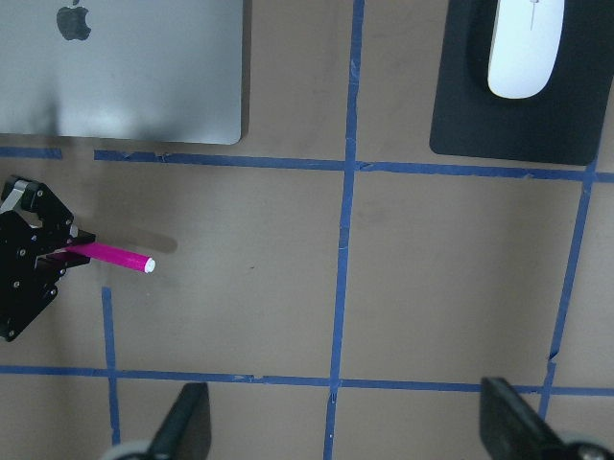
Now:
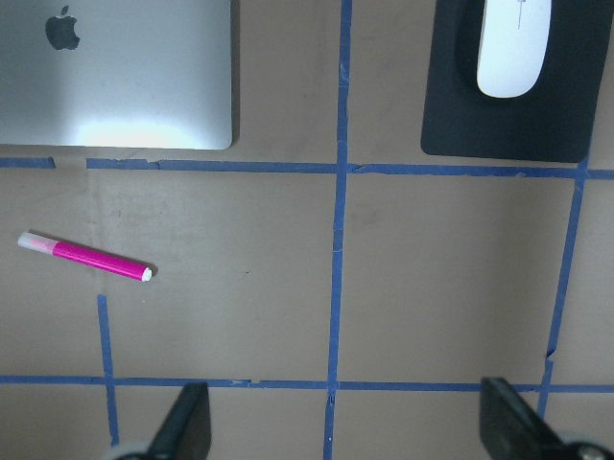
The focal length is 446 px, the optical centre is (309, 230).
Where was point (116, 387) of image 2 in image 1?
[118, 380]
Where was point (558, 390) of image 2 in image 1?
[560, 392]
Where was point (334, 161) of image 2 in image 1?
[342, 158]
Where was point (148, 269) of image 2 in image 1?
[153, 263]
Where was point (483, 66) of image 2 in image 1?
[493, 66]
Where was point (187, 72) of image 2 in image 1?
[197, 65]
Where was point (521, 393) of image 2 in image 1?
[522, 394]
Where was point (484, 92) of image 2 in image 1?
[495, 92]
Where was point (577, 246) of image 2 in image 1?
[582, 249]
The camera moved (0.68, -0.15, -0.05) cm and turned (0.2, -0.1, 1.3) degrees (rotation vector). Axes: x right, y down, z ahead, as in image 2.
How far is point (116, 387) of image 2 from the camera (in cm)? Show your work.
Match in image 1: (118, 380)
Lens distortion: small
With the camera's turn undone = (118, 380) rotated by (-0.2, 0.1, -1.3) degrees = (122, 386)
Disparity in x = 122 - 116 = 6 px, too small to triangulate
Depth by eye ≈ 49.4 cm
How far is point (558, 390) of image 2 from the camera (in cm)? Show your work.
Match in image 1: (560, 392)
Lens distortion: small
With the camera's turn undone = (560, 392) rotated by (-0.2, 0.1, -1.3) degrees = (565, 388)
Disparity in x = 565 - 558 = 7 px, too small to triangulate
Depth by eye ≈ 49.7 cm
